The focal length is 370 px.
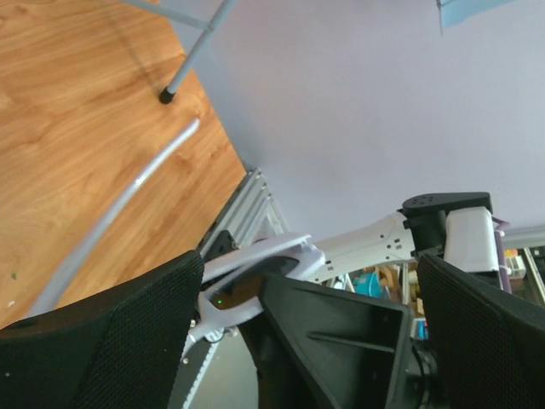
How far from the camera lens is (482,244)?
15.43 inches

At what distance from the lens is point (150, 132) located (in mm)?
574

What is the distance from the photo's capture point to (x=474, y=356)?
0.089 metres

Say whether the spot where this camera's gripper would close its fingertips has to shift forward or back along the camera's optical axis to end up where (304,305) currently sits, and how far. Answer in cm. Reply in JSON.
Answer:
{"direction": "forward", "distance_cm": 2.3}

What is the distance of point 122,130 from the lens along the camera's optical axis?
52.8cm

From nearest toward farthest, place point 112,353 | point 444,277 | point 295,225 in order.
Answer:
point 112,353 < point 444,277 < point 295,225

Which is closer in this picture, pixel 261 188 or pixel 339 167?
pixel 339 167

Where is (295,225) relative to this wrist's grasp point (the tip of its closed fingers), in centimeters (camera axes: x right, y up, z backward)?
(4.4, -3.2, -77.4)

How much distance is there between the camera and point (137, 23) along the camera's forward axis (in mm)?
594

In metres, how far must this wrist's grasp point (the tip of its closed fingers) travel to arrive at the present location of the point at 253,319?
0.082

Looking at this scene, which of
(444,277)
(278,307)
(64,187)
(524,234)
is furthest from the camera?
(524,234)

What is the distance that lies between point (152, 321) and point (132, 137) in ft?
1.588

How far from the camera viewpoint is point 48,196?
0.420 metres

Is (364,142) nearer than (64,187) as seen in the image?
No

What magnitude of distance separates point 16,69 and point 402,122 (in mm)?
595

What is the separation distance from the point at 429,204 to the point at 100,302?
1.589 feet

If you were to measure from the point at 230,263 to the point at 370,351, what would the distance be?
0.085 metres

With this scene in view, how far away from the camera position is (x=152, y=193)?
0.554 m

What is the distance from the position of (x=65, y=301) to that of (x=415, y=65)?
24.76 inches

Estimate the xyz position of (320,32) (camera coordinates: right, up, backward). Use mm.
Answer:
(86, 303, -645)

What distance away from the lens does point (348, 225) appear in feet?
2.878

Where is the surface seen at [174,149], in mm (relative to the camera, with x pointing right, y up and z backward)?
(-156, 89, -615)

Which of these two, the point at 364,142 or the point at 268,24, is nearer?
the point at 268,24

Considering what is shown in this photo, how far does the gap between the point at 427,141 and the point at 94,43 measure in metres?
0.585

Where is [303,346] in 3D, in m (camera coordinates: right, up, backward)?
(0.015, -0.066, -0.170)

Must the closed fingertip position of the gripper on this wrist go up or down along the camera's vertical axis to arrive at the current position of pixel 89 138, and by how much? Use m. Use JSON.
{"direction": "up", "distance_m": 0.102}

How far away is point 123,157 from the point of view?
52.1 centimetres
